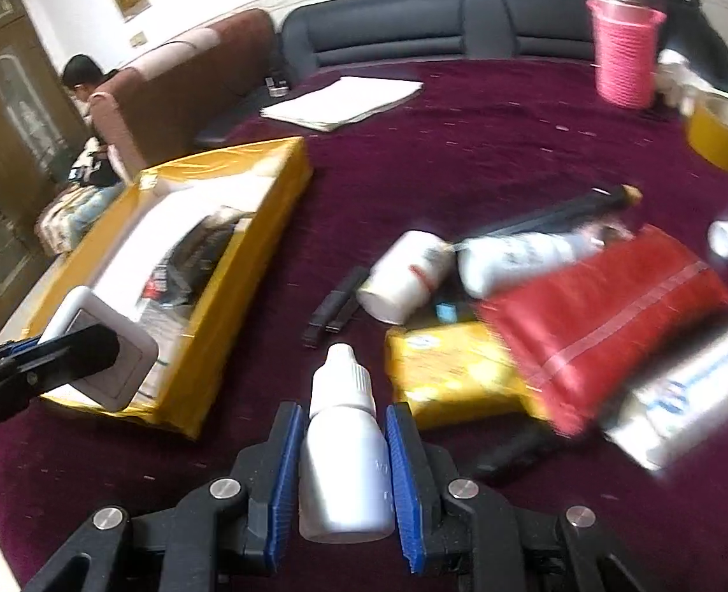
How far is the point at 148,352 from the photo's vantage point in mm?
166

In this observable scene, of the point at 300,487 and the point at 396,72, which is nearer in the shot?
the point at 300,487

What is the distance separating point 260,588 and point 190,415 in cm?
10.8

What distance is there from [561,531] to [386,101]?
0.536m

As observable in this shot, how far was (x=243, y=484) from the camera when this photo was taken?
0.081 meters

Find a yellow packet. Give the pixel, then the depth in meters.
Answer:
[457,369], 0.187 meters

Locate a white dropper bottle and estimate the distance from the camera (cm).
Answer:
(340, 452), 10.0 cm

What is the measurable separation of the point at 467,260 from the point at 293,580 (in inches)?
7.68

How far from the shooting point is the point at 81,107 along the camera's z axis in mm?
2264

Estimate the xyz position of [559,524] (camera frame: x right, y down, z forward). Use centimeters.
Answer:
(4.3, 4.8, 6.7)

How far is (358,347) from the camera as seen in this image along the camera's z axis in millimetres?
241

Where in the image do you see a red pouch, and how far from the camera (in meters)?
[604,312], 0.174 meters

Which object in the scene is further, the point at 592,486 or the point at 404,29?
the point at 404,29

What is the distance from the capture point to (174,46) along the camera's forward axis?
1.145 meters

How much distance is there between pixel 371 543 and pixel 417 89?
0.548 metres

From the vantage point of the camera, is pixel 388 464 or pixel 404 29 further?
pixel 404 29

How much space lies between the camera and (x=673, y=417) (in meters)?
0.141

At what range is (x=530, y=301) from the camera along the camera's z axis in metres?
0.191

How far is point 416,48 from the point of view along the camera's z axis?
1236 millimetres

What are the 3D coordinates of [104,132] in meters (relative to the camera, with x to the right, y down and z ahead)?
(-0.913, -0.600, 1.097)
